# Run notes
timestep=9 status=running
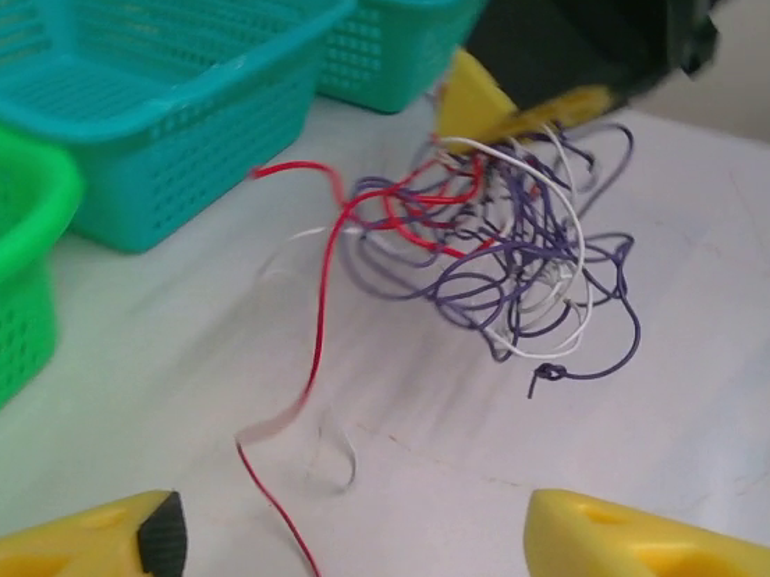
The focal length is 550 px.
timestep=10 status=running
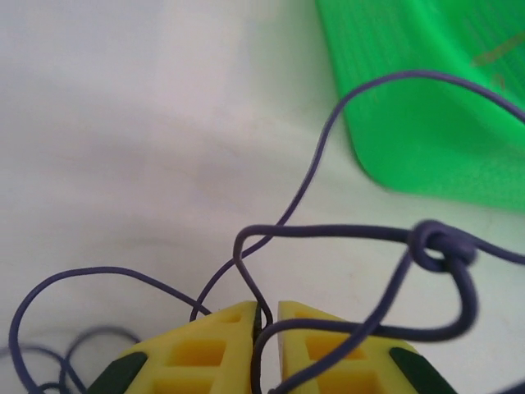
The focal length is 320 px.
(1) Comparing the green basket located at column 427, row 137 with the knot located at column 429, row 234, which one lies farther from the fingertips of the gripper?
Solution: green basket
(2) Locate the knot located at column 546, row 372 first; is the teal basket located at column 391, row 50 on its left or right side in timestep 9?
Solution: left
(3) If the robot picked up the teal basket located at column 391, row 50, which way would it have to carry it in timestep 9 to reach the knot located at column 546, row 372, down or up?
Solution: down
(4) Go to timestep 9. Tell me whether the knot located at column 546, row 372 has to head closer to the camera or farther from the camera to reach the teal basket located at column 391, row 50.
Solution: farther
